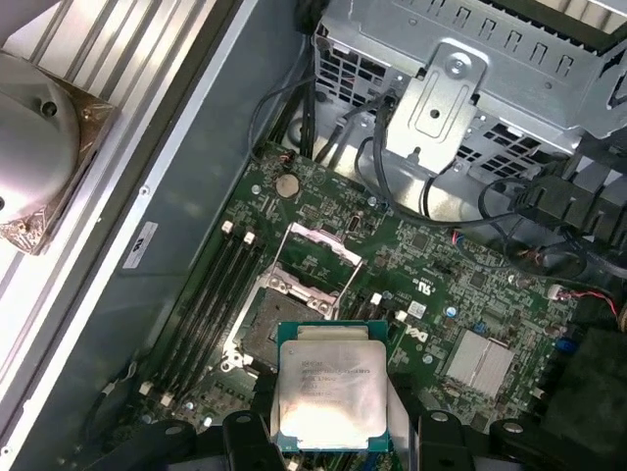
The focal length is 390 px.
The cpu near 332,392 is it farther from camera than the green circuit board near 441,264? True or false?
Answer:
false
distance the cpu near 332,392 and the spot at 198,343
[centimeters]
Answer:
20.2 cm
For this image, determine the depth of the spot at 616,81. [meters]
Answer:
0.225 m
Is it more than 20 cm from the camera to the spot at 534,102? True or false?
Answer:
true
